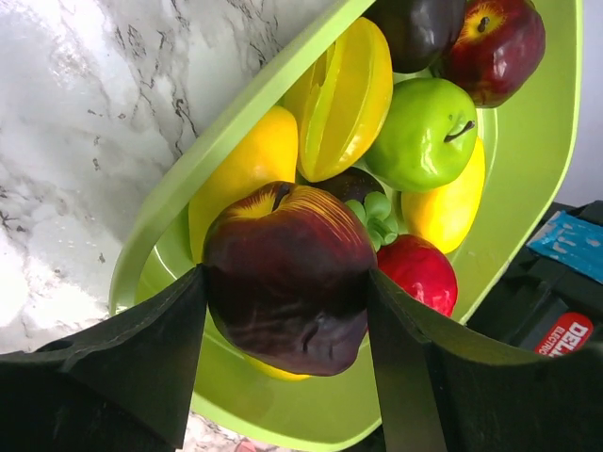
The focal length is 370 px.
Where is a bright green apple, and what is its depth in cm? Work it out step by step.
Pixel: (424, 132)
Edges: (402, 190), (450, 81)
Span in pixels = √((450 − 402)² + (190 − 81)²) = 119 px
True span ≈ 7.4 cm
Depth = focal length × true span / span in pixels = 370 × 7.4 / 119 = 23.0 cm
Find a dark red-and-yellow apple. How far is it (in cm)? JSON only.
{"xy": [284, 293], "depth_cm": 12.9}
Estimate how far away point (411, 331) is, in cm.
8.7
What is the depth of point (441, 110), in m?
0.23
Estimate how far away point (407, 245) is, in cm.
25.1
